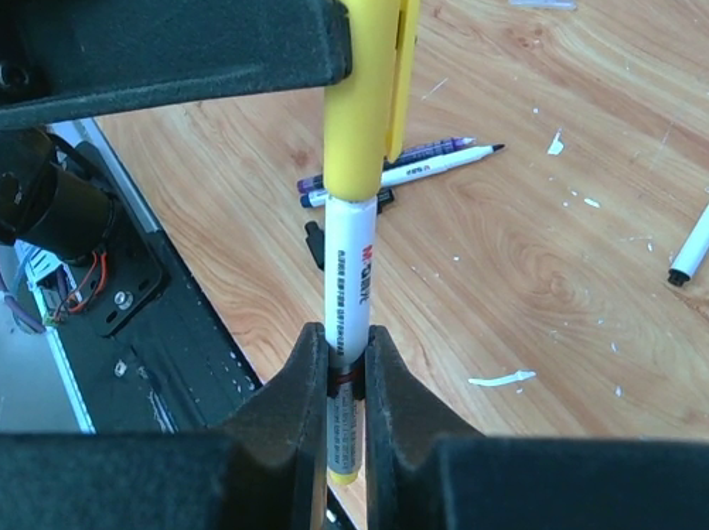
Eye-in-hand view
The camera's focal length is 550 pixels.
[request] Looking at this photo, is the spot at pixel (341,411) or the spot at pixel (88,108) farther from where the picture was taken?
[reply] That would be the spot at pixel (341,411).
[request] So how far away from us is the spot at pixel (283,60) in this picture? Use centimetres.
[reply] 8.4 cm.
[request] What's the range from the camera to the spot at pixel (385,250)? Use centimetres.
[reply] It's 33.9 cm away.
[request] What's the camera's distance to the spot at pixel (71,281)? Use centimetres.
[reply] Depth: 45.4 cm.
